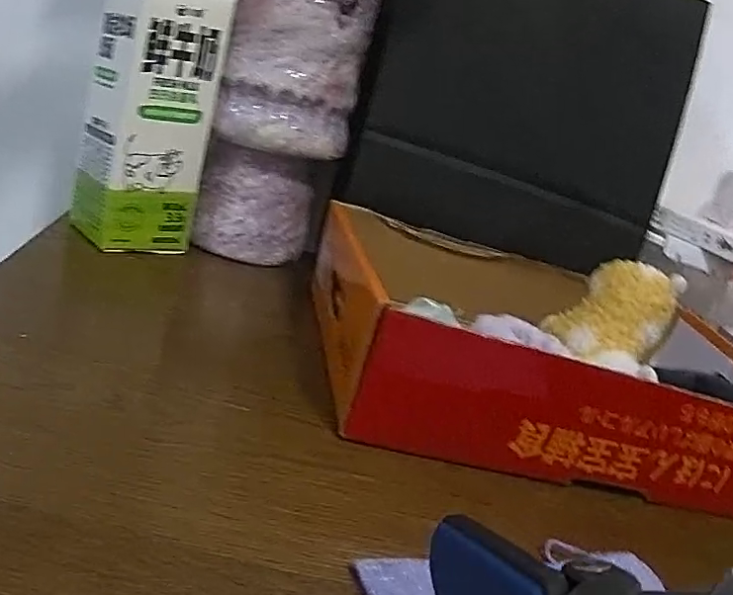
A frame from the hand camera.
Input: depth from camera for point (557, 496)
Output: 0.366m.
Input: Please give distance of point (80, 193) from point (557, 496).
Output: 0.395m.
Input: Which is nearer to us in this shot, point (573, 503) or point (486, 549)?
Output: Point (486, 549).
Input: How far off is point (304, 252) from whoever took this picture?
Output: 0.610m.
